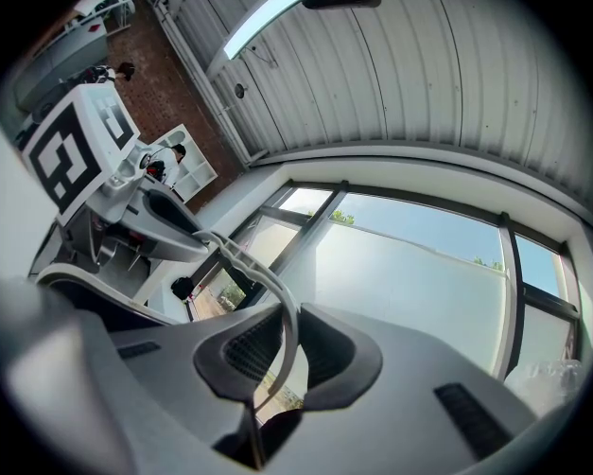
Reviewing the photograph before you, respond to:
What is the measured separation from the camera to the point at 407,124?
916 millimetres

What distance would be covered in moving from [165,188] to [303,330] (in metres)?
0.20

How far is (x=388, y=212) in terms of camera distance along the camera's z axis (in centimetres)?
118.3

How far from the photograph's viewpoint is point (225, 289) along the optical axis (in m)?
1.36

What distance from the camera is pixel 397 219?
109.9 cm

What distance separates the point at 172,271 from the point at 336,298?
1689 millimetres

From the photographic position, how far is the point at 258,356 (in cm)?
7.7

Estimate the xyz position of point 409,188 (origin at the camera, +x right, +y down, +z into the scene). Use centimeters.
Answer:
(109.7, -47.1, 114.1)

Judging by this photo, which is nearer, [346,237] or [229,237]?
[346,237]

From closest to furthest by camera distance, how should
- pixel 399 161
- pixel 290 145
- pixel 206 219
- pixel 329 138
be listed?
pixel 399 161 → pixel 329 138 → pixel 206 219 → pixel 290 145

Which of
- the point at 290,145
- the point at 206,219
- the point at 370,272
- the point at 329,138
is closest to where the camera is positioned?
the point at 370,272

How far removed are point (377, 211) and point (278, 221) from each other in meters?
1.09

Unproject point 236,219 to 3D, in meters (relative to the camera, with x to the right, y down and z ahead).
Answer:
(-0.752, -0.232, 1.717)

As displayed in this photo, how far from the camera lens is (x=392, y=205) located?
121.4 centimetres

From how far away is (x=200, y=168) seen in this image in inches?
73.65

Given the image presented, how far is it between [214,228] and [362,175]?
176.8 cm

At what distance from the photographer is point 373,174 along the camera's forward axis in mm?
1294

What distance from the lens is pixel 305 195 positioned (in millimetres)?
1933

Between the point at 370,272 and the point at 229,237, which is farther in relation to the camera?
the point at 229,237

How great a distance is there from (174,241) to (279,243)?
1397 mm

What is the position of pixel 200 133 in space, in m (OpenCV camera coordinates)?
(-1.644, -1.762, 1.827)

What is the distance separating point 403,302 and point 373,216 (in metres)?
0.79

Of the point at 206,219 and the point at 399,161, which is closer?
the point at 399,161
